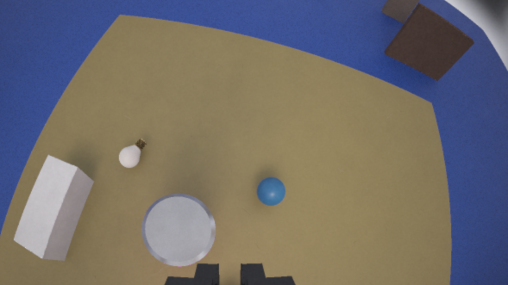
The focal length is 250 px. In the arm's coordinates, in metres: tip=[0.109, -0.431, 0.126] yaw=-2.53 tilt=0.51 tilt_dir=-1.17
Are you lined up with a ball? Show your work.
Ball: at (271, 191)
Going straight down, the gripper lands at: (212, 267)
Gap right in the picture: about 0.073 m
Gap up in the picture: about 0.097 m
Picture right, in the arm's axes = (cos(yaw), sin(yaw)) = (cos(-2.53), sin(-2.53)) = (-0.819, -0.574)
Picture up, in the arm's axes = (-sin(yaw), cos(yaw)) = (0.574, -0.819)
Move = gap right * picture right + gap up * picture up = 0.073 * (-0.819, -0.574) + 0.097 * (0.574, -0.819) = (-0.004, -0.121) m
Goal = tip + move = (0.109, -0.431) + (-0.004, -0.121) = (0.105, -0.552) m
Distance to move = sqrt((-0.004)^2 + (-0.121)^2) = 0.121 m
Lined up (within 0.02 m)? 0.121 >= 0.02, so no
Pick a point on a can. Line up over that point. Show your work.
Can: at (178, 230)
Going straight down, the gripper lands at: (212, 267)
Gap right in the picture: about -0.036 m
Gap up in the picture: about 0.035 m
Picture right, in the arm's axes = (cos(yaw), sin(yaw)) = (cos(-2.53), sin(-2.53)) = (-0.819, -0.574)
Picture up, in the arm's axes = (-sin(yaw), cos(yaw)) = (0.574, -0.819)
Move = gap right * picture right + gap up * picture up = -0.036 * (-0.819, -0.574) + 0.035 * (0.574, -0.819) = (0.050, -0.008) m
Goal = tip + move = (0.109, -0.431) + (0.050, -0.008) = (0.159, -0.439) m
Distance to move = sqrt(0.050^2 + (-0.008)^2) = 0.051 m
Lined up before moving (within 0.02 m)? 0.051 >= 0.02, so no
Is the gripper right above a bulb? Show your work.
Bulb: at (131, 154)
Going straight down, the gripper lands at: (212, 267)
Gap right in the picture: about -0.116 m
Gap up in the picture: about 0.143 m
Picture right, in the arm's axes = (cos(yaw), sin(yaw)) = (cos(-2.53), sin(-2.53)) = (-0.819, -0.574)
Picture up, in the arm's axes = (-sin(yaw), cos(yaw)) = (0.574, -0.819)
Move = gap right * picture right + gap up * picture up = -0.116 * (-0.819, -0.574) + 0.143 * (0.574, -0.819) = (0.177, -0.051) m
Goal = tip + move = (0.109, -0.431) + (0.177, -0.051) = (0.286, -0.482) m
Distance to move = sqrt(0.177^2 + (-0.051)^2) = 0.184 m
Lined up (within 0.02 m)? 0.184 >= 0.02, so no
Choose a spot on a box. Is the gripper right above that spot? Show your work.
Box: at (53, 209)
Going straight down, the gripper lands at: (212, 267)
Gap right in the picture: about -0.200 m
Gap up in the picture: about 0.051 m
Picture right, in the arm's axes = (cos(yaw), sin(yaw)) = (cos(-2.53), sin(-2.53)) = (-0.819, -0.574)
Picture up, in the arm's axes = (-sin(yaw), cos(yaw)) = (0.574, -0.819)
Move = gap right * picture right + gap up * picture up = -0.200 * (-0.819, -0.574) + 0.051 * (0.574, -0.819) = (0.193, 0.073) m
Goal = tip + move = (0.109, -0.431) + (0.193, 0.073) = (0.302, -0.358) m
Distance to move = sqrt(0.193^2 + 0.073^2) = 0.206 m
Lined up (within 0.02 m)? 0.206 >= 0.02, so no
